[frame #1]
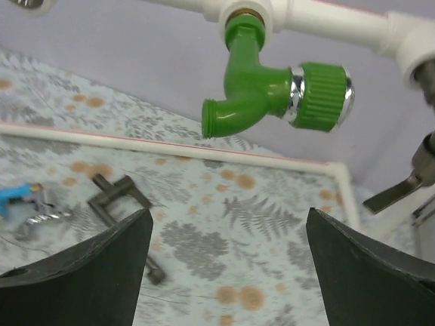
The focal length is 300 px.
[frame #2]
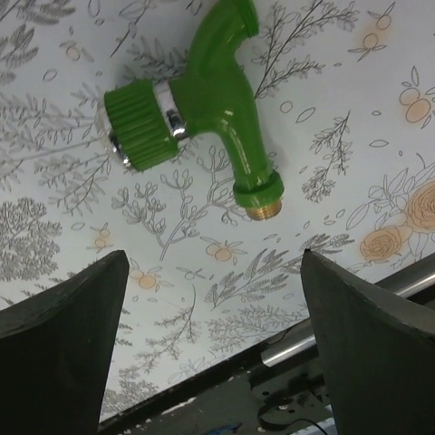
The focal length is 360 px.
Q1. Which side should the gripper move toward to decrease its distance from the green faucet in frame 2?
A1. left

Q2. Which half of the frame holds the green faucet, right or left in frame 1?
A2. right

